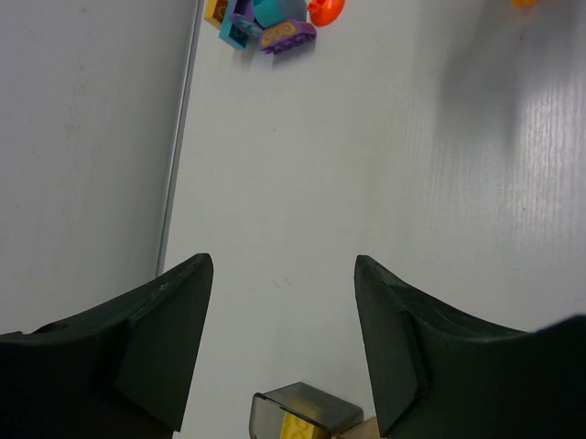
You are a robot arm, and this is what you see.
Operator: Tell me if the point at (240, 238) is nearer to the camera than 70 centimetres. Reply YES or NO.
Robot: YES.
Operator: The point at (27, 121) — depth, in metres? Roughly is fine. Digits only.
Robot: 0.45
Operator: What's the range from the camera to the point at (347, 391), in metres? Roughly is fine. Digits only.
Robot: 0.33
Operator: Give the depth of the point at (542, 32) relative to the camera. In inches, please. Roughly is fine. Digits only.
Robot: 11
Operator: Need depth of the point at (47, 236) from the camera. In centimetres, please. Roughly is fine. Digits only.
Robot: 47
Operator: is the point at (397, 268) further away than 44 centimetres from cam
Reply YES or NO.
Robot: NO.
